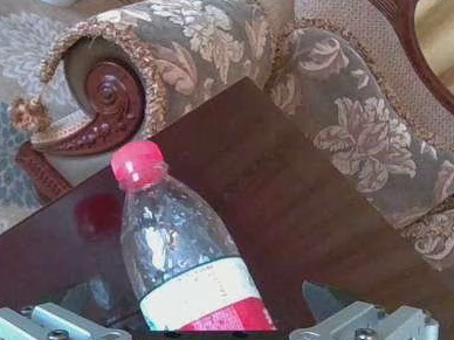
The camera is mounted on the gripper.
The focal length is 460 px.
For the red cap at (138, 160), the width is 3.1 cm.
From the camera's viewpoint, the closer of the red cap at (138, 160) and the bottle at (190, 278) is the bottle.
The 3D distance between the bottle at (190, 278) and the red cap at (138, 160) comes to 8.1 cm.
